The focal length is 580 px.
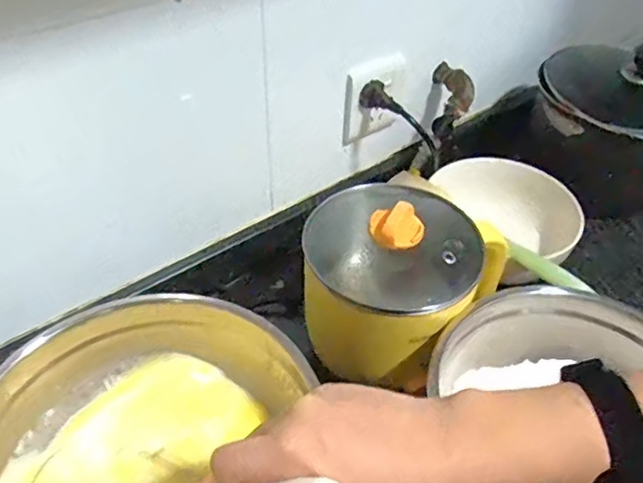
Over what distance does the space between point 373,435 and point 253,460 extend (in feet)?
0.20

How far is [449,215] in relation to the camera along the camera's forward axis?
1.856 feet

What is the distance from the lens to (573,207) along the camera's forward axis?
28.00 inches

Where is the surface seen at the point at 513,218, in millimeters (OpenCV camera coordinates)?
(252, -30, 768)

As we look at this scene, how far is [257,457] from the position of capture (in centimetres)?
28.8

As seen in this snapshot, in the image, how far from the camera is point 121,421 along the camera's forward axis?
1.552 feet

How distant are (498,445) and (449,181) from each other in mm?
560

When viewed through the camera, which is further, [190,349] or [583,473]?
[190,349]

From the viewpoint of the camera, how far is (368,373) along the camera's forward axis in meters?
0.57

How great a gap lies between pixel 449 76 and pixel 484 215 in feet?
0.62

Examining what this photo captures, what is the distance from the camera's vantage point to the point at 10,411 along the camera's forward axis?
44.7 centimetres

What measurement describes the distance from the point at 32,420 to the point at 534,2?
3.393 feet

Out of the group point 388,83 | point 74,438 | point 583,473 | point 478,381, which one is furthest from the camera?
point 388,83

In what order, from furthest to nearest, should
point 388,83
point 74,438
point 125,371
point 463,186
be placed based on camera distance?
1. point 463,186
2. point 388,83
3. point 125,371
4. point 74,438

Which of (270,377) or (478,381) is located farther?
(478,381)

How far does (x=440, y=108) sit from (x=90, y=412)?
1.809ft

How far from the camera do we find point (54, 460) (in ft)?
1.46

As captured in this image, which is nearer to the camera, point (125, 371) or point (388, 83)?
point (125, 371)

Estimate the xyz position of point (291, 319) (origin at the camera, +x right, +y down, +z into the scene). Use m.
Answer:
(-0.036, 0.096, 0.719)

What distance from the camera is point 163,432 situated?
47.5 centimetres

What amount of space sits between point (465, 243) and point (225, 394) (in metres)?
0.26

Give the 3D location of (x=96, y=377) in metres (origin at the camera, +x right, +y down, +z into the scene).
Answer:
(-0.192, 0.116, 0.498)

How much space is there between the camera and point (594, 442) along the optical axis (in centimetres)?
27.9
